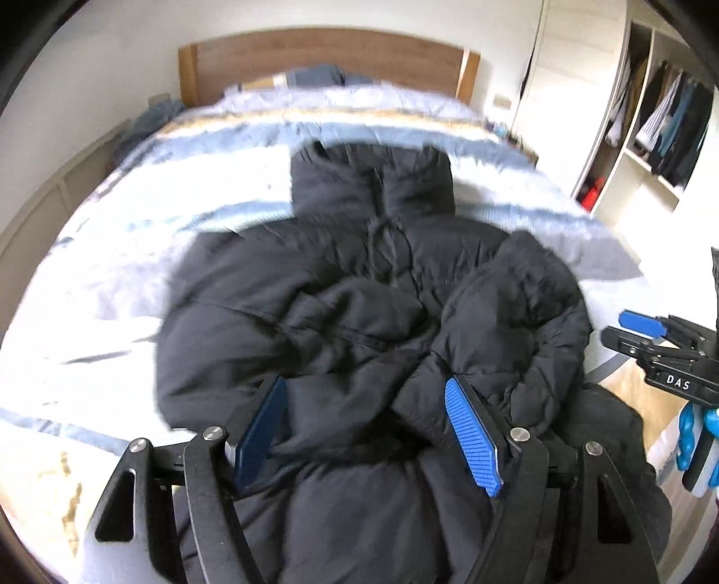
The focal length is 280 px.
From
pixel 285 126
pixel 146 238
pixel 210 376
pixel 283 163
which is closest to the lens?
pixel 210 376

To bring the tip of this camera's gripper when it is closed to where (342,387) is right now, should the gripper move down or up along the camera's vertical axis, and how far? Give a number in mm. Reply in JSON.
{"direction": "down", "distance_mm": 22}

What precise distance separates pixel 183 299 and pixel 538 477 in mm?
280

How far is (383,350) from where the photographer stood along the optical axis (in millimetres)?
229

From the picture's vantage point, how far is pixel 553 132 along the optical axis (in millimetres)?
1267

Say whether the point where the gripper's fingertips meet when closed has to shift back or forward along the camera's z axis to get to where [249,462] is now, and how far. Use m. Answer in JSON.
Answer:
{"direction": "back", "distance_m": 0.065}

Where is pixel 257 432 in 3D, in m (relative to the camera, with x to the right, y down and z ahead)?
(-0.033, 0.039, 0.075)

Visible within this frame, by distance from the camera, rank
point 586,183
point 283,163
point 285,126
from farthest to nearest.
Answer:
point 586,183
point 285,126
point 283,163

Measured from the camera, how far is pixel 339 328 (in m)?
0.223

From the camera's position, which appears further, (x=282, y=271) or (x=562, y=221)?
(x=562, y=221)

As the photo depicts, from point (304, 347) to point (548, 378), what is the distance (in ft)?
0.704

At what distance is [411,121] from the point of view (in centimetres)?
102.7

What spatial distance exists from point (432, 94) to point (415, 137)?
0.732 metres

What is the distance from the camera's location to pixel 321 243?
0.335 meters

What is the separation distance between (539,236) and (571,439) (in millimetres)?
452

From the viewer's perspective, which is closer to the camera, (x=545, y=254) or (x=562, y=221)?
(x=545, y=254)

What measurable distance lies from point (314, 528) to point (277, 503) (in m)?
0.036

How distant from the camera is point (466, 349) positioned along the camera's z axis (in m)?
0.206

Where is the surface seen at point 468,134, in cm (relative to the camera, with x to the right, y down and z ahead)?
(47.3, -78.7, 102.9)

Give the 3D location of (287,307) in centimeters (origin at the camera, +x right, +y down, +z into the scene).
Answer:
(-6.2, 0.1, 21.6)

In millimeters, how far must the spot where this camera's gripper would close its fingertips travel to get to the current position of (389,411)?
68

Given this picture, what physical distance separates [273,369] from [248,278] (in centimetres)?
8.6

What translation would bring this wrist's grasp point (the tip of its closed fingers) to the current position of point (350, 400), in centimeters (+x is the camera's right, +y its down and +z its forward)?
(-0.9, 2.8, 4.6)

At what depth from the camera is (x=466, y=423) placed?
0.278ft

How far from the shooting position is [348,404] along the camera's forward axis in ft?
0.575

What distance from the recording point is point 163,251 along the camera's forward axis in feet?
1.196

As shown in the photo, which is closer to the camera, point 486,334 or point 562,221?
point 486,334
